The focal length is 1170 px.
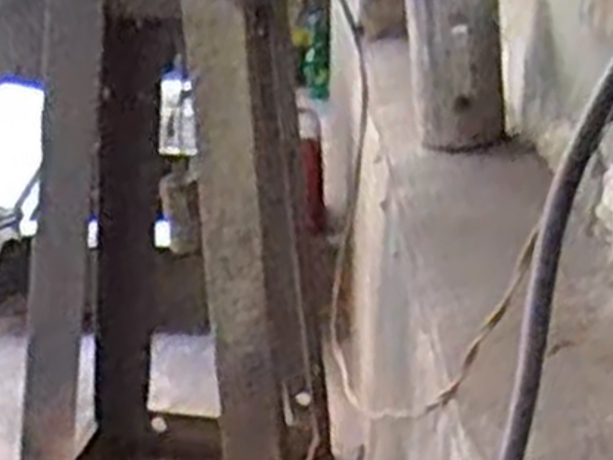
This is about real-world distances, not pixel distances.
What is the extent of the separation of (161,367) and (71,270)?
1.840 ft

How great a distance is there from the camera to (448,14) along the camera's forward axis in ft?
4.63

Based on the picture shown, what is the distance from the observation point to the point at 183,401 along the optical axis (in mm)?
1924

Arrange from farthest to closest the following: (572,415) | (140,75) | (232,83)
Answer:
(140,75)
(232,83)
(572,415)

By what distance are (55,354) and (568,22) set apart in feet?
2.33

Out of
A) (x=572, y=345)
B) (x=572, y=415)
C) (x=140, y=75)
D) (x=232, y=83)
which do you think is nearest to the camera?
(x=572, y=415)

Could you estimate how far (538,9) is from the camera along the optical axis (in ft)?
4.78

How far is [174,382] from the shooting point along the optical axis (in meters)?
1.93

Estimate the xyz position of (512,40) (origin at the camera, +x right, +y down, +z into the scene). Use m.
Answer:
(0.276, -0.255, 1.556)

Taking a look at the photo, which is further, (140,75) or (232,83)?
(140,75)

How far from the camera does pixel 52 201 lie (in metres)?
1.39

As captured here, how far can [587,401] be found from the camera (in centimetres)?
85.7

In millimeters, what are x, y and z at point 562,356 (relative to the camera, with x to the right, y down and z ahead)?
(203, 100, 920)

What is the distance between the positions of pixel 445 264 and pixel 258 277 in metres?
0.32

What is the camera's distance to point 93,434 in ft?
5.55

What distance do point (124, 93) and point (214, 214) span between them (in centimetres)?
32.6

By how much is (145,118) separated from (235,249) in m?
0.34

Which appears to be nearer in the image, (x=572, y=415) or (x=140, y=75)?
(x=572, y=415)

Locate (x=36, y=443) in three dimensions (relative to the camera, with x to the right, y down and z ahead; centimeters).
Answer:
(-32.3, 25.6, 144.9)

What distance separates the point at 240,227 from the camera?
4.412ft

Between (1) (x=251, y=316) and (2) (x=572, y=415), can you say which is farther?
(1) (x=251, y=316)

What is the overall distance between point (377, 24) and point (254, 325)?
0.92 m

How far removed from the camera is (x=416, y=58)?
1486 millimetres
